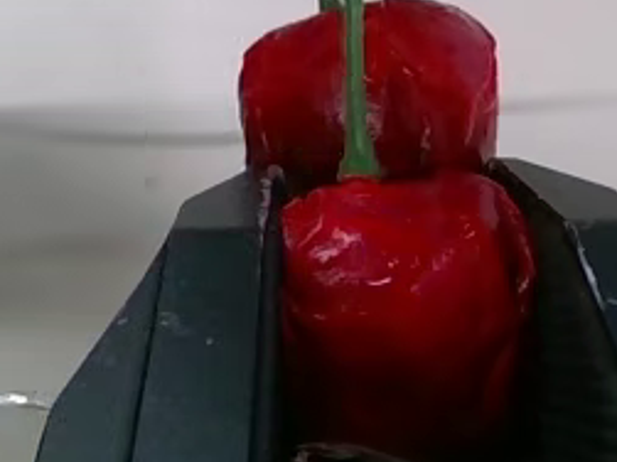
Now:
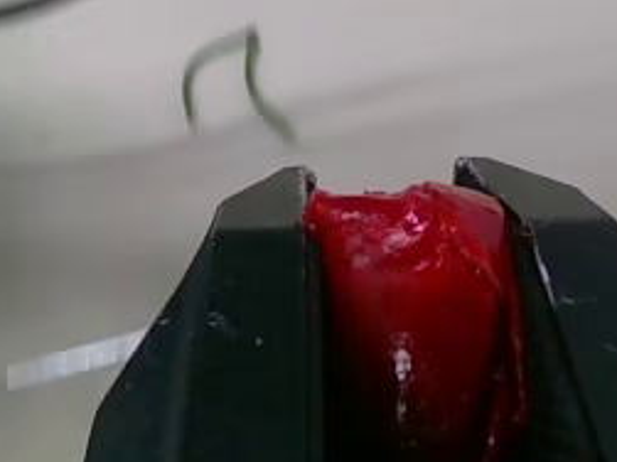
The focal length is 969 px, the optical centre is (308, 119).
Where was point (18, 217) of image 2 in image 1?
[134, 264]
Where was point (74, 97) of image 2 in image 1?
[196, 149]
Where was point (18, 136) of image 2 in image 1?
[140, 183]
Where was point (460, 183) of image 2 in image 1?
on the gripper
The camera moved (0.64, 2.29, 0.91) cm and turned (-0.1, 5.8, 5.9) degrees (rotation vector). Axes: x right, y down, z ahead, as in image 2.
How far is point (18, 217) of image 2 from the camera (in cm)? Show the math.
In image 1: (134, 264)
Lens distortion: small
Corrected for the turn = (134, 264) rotated by (0.1, -5.8, -5.9) degrees = (47, 288)
Shift in y = 288 - 217 = 71 px
Pixels from centre = 288 - 119 = 169 px
Depth = (focal length · move down - pixels from centre · move ahead) / shift = (969 · 2.29 - 169 · 0.91) / 71 = (2219.01 - 153.79) / 71 = 2065.22 / 71 = 29.1 cm
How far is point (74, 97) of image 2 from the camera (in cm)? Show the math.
In image 1: (196, 149)
Lens distortion: small
Corrected for the turn = (196, 149) rotated by (0.1, -5.8, -5.9) degrees = (99, 164)
Shift in y = 164 - 97 = 67 px
Pixels from centre = 164 - 119 = 45 px
Depth = (focal length · move down - pixels from centre · move ahead) / shift = (969 · 2.29 - 45 · 0.91) / 67 = (2219.01 - 40.95) / 67 = 2178.06 / 67 = 32.5 cm
